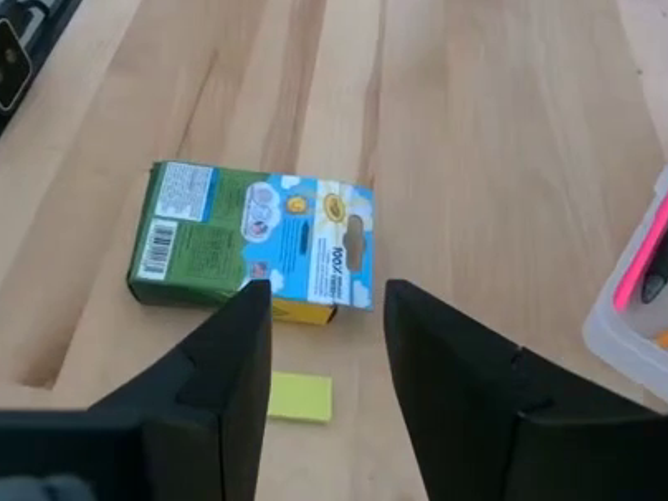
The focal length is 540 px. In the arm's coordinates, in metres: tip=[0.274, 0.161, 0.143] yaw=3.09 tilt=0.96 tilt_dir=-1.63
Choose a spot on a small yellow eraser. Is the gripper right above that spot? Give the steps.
Small yellow eraser: at (301, 394)
Where the gripper would land: (295, 448)
Offset right in the image ≈ 0.003 m
Offset up in the image ≈ 0.023 m
Image right, in the arm's axes = (cos(yaw), sin(yaw)) = (cos(3.09), sin(3.09)) = (-0.999, 0.052)
Image up, in the arm's axes = (-sin(yaw), cos(yaw)) = (-0.052, -0.999)
Move = offset right * image right + offset up * image up = 0.003 * (-0.999, 0.052) + 0.023 * (-0.052, -0.999) = (-0.004, -0.023) m
Goal = tip + move = (0.274, 0.161) + (-0.004, -0.023) = (0.270, 0.138) m
Length of the move = sqrt((-0.004)^2 + (-0.023)^2) = 0.023 m
Lined up (within 0.02 m)? 0.023 >= 0.02, so no
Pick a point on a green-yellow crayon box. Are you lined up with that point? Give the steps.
Green-yellow crayon box: at (258, 240)
Where the gripper would land: (295, 448)
Offset right in the image ≈ -0.018 m
Offset up in the image ≈ 0.090 m
Image right, in the arm's axes = (cos(yaw), sin(yaw)) = (cos(3.09), sin(3.09)) = (-0.999, 0.052)
Image up, in the arm's axes = (-sin(yaw), cos(yaw)) = (-0.052, -0.999)
Move = offset right * image right + offset up * image up = -0.018 * (-0.999, 0.052) + 0.090 * (-0.052, -0.999) = (0.013, -0.091) m
Goal = tip + move = (0.274, 0.161) + (0.013, -0.091) = (0.287, 0.070) m
Length of the move = sqrt(0.013^2 + (-0.091)^2) = 0.092 m
Lined up (within 0.02 m)? 0.092 >= 0.02, so no
